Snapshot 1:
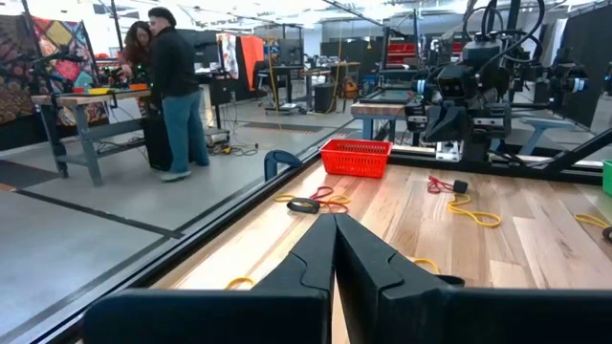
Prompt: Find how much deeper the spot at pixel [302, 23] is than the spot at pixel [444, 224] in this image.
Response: about 4.48 m

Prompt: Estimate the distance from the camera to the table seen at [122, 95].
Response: about 2.91 m

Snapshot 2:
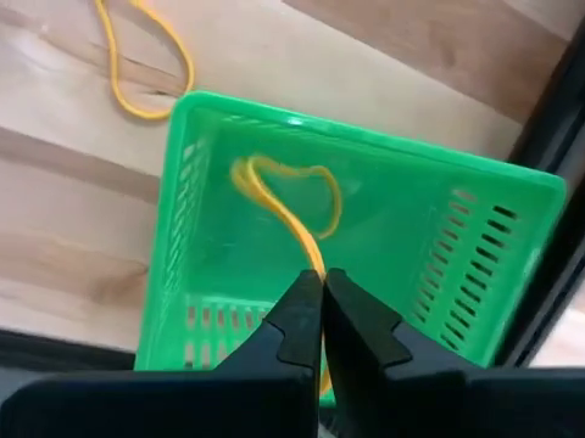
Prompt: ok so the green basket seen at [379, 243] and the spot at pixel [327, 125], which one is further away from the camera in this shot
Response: the green basket seen at [379, 243]

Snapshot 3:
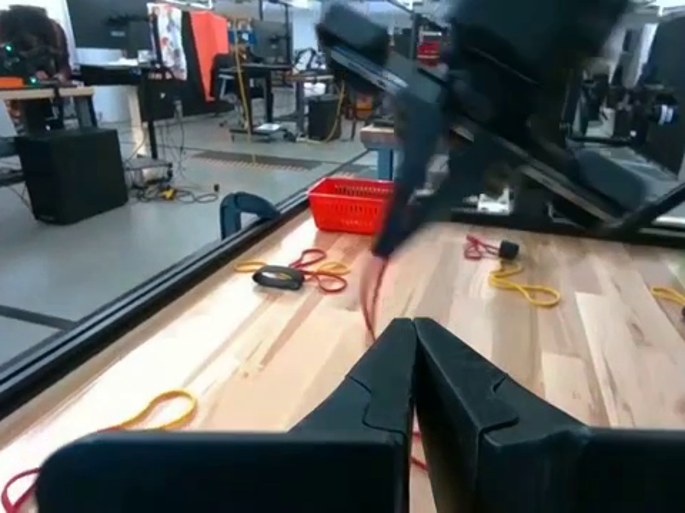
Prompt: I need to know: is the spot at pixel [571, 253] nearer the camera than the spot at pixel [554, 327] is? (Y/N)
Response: N

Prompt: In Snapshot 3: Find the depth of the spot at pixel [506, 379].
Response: about 0.07 m

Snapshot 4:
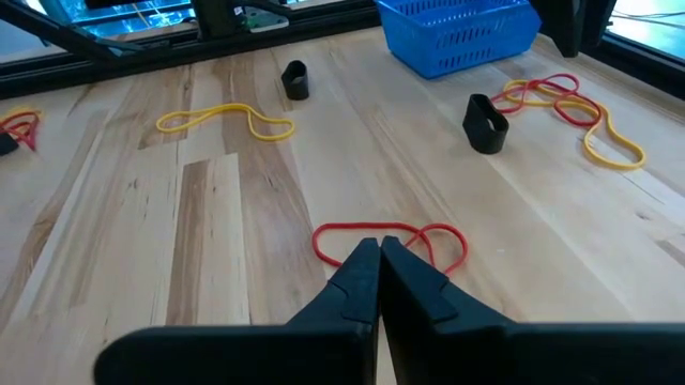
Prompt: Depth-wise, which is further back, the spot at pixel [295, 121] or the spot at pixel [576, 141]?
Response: the spot at pixel [295, 121]

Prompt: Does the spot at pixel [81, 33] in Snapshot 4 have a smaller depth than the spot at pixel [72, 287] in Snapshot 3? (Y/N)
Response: Y

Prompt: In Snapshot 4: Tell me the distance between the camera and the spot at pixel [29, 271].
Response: about 0.22 m

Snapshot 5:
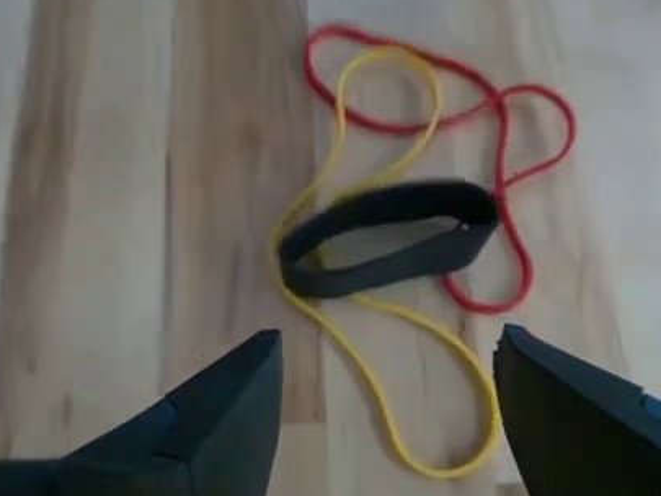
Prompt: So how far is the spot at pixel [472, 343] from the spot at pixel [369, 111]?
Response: about 0.08 m

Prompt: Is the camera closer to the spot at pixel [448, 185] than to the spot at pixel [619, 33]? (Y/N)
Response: Y

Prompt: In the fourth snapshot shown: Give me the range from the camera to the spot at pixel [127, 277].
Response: about 0.21 m

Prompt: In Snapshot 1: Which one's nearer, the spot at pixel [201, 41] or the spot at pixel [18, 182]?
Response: the spot at pixel [18, 182]

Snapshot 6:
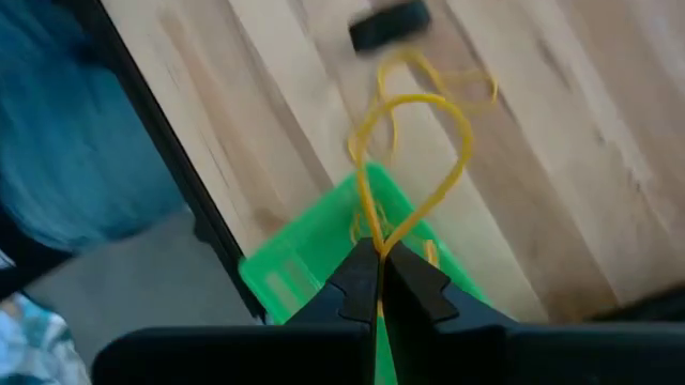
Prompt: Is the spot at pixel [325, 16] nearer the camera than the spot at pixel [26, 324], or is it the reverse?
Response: the spot at pixel [325, 16]

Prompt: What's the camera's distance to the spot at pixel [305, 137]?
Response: about 0.26 m

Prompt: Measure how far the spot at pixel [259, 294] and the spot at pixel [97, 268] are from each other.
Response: about 1.50 m

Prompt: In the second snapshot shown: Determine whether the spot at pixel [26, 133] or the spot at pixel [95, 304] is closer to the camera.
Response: the spot at pixel [26, 133]

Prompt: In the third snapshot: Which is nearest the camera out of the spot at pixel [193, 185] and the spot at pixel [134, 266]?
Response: the spot at pixel [134, 266]

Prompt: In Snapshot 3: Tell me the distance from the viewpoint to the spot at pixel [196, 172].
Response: about 4.56 m

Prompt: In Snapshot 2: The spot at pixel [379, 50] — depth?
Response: about 0.18 m

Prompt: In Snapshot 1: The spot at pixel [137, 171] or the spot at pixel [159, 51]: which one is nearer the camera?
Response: the spot at pixel [159, 51]

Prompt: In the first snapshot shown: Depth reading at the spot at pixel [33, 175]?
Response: about 3.32 m

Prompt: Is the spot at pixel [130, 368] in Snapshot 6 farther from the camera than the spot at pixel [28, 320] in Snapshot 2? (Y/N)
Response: N

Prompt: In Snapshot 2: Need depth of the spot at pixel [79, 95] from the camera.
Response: about 0.16 m

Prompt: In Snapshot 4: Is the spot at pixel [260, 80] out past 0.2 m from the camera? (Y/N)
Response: Y

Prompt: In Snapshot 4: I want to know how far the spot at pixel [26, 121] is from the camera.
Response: about 0.36 m

